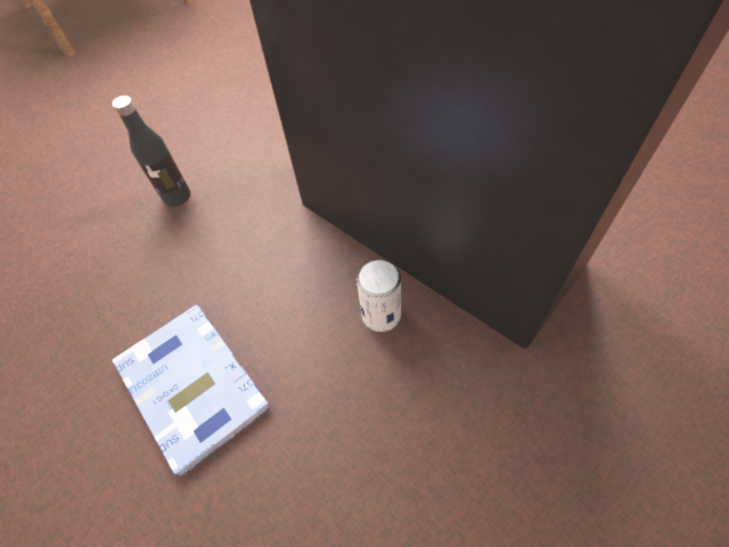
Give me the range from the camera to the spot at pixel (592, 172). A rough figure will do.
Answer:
Approximately 434 mm.
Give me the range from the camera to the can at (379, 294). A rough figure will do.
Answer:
Approximately 669 mm.
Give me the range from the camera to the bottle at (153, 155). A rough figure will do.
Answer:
Approximately 844 mm.
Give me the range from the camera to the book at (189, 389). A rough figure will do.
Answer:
Approximately 714 mm.
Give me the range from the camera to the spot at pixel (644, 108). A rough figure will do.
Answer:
Approximately 364 mm.
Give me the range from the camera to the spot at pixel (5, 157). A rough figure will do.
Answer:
Approximately 1072 mm.
